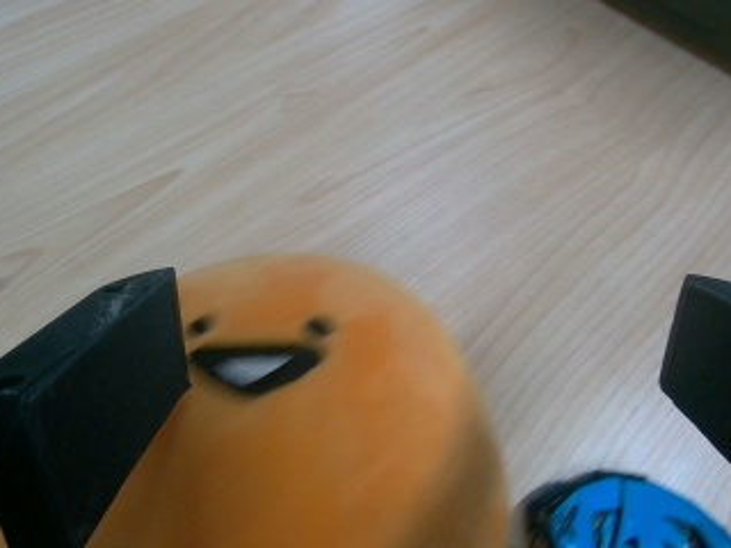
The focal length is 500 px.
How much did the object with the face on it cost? I can't tell its price from the photo.
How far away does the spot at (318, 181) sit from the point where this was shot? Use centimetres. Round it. 25
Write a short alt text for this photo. A smiling orange toy and a blue and black object sit on a pale wood-grain surface, seen between two dark gripper fingers.
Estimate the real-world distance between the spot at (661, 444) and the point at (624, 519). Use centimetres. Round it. 4
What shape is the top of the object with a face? Its top is rounded, like a dome.
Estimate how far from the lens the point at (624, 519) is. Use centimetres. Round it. 16
